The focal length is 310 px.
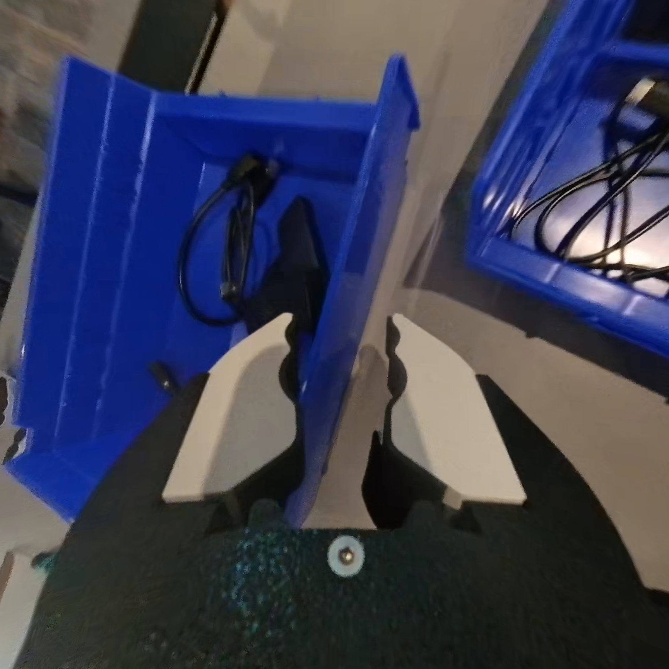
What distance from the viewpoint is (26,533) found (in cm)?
40.3

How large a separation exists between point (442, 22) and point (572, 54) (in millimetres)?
138

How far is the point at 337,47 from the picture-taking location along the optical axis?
238 mm

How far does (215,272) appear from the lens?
0.28m

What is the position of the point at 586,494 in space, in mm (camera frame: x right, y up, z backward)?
(50, -32, -60)

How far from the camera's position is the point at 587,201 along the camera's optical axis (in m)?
0.18

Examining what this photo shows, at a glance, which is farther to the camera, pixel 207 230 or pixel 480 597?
pixel 207 230

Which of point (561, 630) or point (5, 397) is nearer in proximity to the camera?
point (561, 630)

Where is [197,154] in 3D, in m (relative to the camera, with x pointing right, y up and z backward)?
(-0.118, 0.155, -0.276)

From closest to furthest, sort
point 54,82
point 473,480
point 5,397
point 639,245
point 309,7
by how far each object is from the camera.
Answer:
point 473,480 → point 639,245 → point 309,7 → point 5,397 → point 54,82

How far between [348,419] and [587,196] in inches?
8.16

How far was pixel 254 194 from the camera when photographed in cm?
25.2

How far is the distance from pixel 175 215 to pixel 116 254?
0.192 ft

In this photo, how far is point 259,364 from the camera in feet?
0.32

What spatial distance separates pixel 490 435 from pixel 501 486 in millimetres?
13

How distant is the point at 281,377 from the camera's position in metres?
0.09

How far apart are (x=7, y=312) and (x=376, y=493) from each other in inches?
19.97

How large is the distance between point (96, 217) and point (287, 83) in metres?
0.18

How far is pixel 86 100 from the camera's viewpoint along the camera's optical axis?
8.18 inches

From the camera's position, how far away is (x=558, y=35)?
101 mm

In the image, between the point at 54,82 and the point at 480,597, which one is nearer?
the point at 480,597

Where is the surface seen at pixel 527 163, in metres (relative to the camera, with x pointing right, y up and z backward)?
(0.089, 0.078, -0.142)

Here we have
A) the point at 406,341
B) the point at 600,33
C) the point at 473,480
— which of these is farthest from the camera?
the point at 600,33
